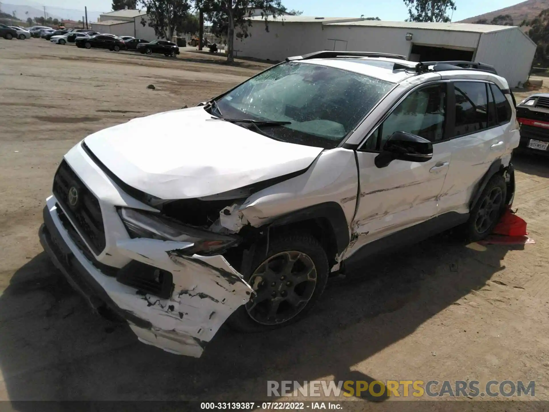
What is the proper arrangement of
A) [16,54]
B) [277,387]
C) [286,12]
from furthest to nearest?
[286,12]
[16,54]
[277,387]

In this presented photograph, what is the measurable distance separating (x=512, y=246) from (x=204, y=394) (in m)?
4.28

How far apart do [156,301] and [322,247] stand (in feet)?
4.08

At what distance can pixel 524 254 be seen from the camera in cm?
500

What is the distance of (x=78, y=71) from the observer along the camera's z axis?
689 inches

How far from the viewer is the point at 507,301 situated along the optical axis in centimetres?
399

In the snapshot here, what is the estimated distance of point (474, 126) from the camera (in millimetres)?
4219

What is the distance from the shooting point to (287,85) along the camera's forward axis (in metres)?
3.86

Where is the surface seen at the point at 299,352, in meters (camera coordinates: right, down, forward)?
(0.18, 1.06, 3.05)

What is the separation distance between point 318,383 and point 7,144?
248 inches

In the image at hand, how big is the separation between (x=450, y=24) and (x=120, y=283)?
3818 centimetres

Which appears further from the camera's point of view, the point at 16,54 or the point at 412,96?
the point at 16,54

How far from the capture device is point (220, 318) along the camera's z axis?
8.24 feet

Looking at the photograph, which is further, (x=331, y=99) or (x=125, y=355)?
(x=331, y=99)

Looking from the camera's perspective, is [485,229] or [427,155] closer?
[427,155]

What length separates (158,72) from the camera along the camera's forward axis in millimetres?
21469

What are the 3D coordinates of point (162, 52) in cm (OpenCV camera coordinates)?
(-1058, -1449, 3994)

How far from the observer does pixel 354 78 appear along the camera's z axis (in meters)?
3.61

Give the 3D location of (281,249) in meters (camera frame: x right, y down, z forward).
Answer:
(0.05, 0.29, 2.82)

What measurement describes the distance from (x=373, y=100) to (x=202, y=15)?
52.9 m

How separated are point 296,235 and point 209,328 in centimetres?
85

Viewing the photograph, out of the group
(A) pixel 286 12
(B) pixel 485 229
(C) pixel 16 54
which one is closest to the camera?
(B) pixel 485 229

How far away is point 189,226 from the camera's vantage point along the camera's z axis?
8.24 feet
